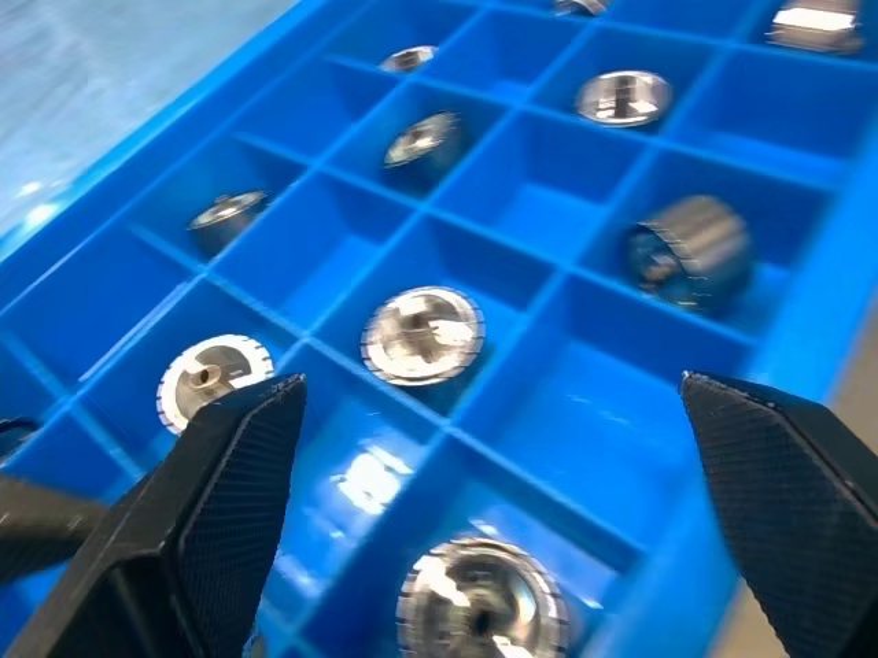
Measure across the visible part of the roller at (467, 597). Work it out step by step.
Actual size ≈ 4.0 cm
Opposite edges: (399, 597), (561, 597)
Size in pixels = 561 - 399 = 162 px
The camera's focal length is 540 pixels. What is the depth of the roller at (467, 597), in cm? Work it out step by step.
Depth = focal length * actual size / size in pixels = 540 * 4.0 / 162 = 13.3 cm
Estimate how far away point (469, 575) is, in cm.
14.0
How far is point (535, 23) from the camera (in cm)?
23.0
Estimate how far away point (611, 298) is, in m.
0.16
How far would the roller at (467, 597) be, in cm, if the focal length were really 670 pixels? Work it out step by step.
Depth = focal length * actual size / size in pixels = 670 * 4.0 / 162 = 16.5 cm
